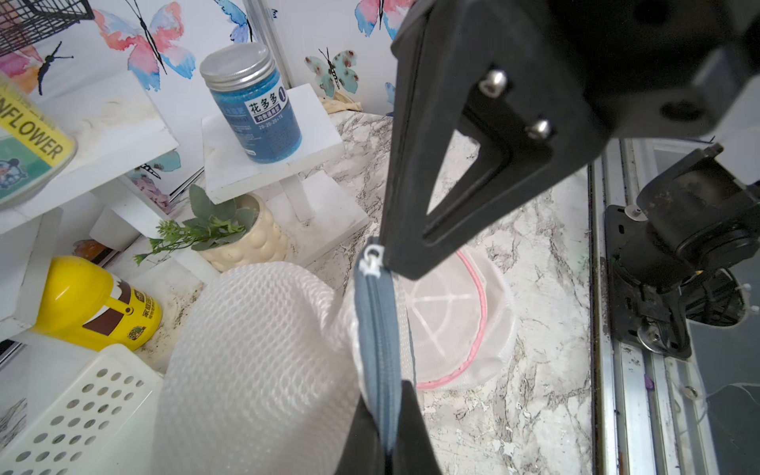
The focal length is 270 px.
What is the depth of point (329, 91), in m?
0.673
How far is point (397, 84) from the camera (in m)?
0.080
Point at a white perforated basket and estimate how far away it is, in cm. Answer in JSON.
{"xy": [91, 434], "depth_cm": 27.9}
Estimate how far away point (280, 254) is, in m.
0.384
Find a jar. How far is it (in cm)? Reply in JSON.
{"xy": [238, 70], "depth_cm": 22.4}
